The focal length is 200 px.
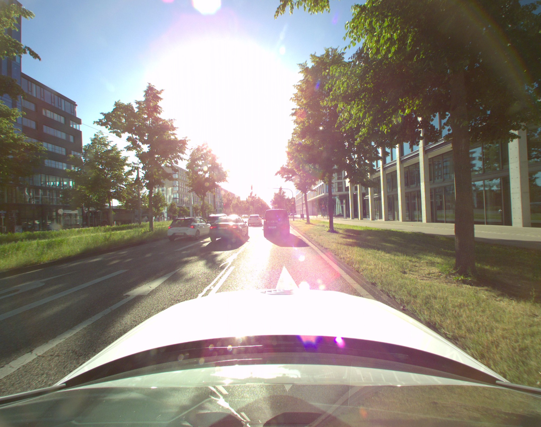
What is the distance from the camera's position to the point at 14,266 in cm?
586

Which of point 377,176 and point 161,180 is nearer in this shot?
point 161,180

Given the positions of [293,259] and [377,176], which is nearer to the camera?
[293,259]

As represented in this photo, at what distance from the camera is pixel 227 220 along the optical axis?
11293 mm

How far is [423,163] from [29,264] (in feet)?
86.8

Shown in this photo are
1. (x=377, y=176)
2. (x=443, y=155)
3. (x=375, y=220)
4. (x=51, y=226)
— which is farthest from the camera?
(x=51, y=226)

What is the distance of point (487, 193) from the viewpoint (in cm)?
1570

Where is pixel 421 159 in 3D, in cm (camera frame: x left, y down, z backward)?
(-1429, -506, -1959)

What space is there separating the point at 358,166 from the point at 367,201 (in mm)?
26772

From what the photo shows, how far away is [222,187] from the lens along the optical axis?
77.0 feet

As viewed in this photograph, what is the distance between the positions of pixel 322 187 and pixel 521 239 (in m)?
55.0

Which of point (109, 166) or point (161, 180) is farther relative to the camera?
point (109, 166)

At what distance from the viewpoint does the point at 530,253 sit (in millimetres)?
6246

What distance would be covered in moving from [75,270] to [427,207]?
2469cm

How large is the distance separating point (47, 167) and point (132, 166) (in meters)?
11.5

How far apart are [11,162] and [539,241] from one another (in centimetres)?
3050

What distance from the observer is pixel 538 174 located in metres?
22.7

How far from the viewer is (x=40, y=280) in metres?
5.34

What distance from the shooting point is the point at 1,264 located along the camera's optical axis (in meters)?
6.13

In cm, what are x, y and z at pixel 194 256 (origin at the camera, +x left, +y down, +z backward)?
(302, 164, -766)

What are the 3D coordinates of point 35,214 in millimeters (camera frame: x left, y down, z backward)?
(44448, 348, -37706)

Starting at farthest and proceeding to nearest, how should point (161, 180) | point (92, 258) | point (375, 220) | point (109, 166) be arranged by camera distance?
point (375, 220) > point (109, 166) > point (161, 180) > point (92, 258)

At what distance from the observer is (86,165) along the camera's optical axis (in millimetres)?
22212
